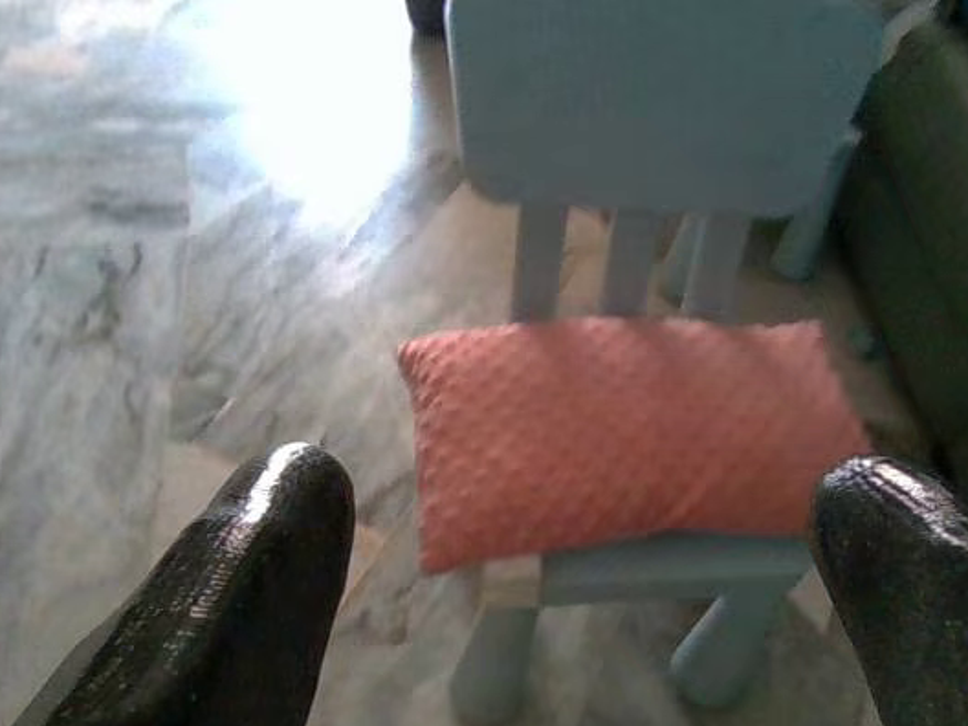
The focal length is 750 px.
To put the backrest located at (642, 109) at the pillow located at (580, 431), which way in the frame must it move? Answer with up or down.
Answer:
down
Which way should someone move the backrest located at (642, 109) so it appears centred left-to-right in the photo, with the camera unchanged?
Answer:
left
